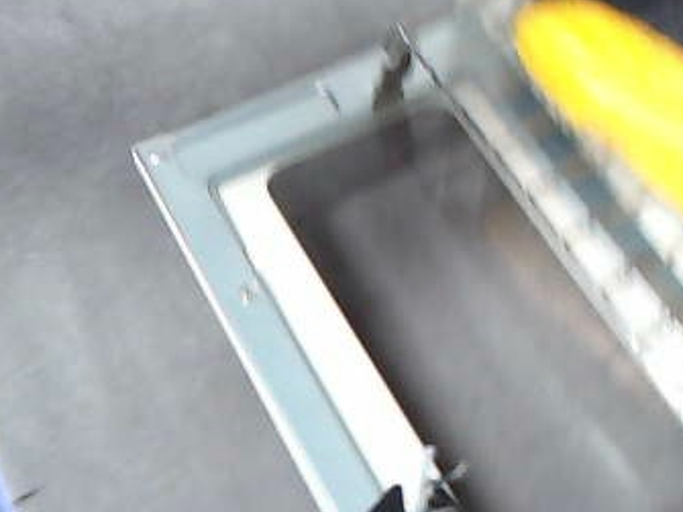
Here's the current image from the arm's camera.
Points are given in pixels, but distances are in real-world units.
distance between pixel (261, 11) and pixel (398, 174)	4.7 inches
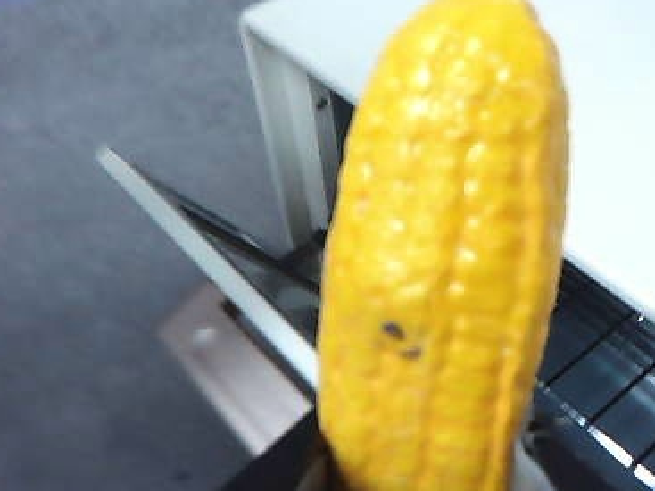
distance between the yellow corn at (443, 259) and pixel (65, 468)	14.8 inches
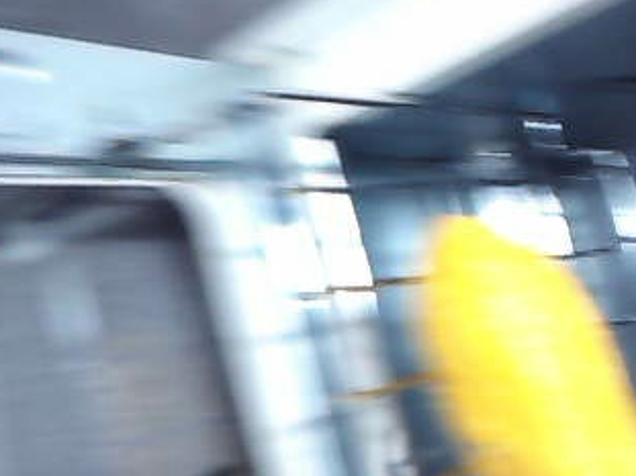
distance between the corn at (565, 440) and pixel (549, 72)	4.0 inches
